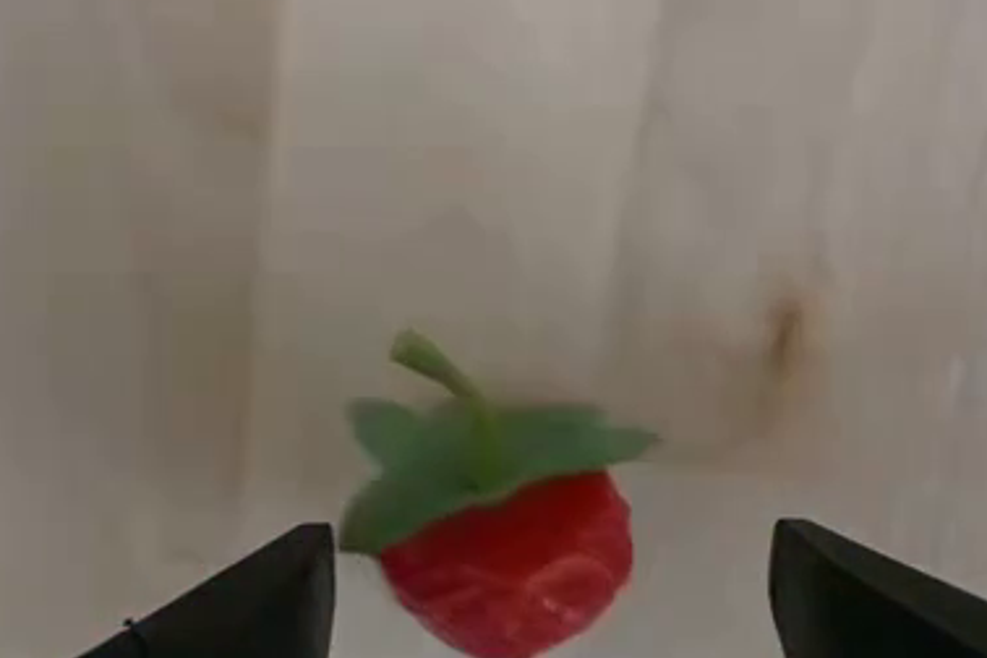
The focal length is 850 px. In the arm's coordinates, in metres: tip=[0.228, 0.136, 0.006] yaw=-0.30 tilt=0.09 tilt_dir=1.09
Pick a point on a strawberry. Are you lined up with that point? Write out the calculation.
Strawberry: pixel (484, 515)
Spot straight below the gripper: (552, 556)
Offset right in the image: about -0.009 m
Offset up in the image: about 0.009 m
Image right, in the arm's axes = (cos(yaw), sin(yaw)) = (cos(-0.30), sin(-0.30)) = (0.955, -0.296)
Image up, in the arm's axes = (-sin(yaw), cos(yaw)) = (0.296, 0.955)
Move = offset right * image right + offset up * image up = -0.009 * (0.955, -0.296) + 0.009 * (0.296, 0.955) = (-0.006, 0.011) m
Goal = tip + move = (0.228, 0.136) + (-0.006, 0.011) = (0.222, 0.147) m
Distance to move = sqrt((-0.006)^2 + 0.011^2) = 0.013 m
Lined up (within 0.02 m)? 0.013 < 0.02, so yes
